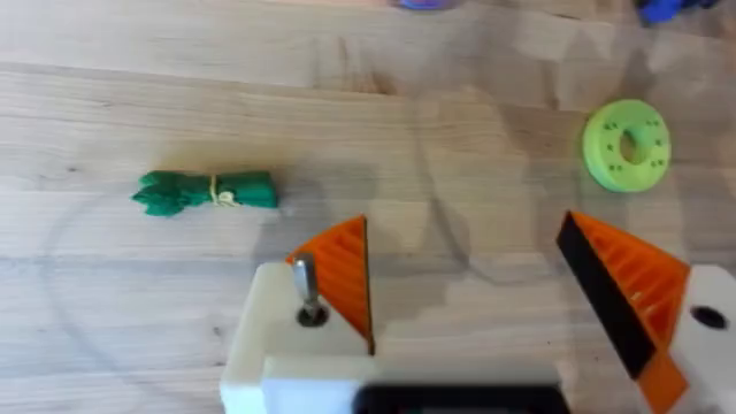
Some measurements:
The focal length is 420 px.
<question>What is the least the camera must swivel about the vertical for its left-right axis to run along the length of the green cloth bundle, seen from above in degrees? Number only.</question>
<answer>1</answer>
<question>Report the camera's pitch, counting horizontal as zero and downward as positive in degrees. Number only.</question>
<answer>76</answer>
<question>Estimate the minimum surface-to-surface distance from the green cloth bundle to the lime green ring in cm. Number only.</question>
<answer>29.3</answer>
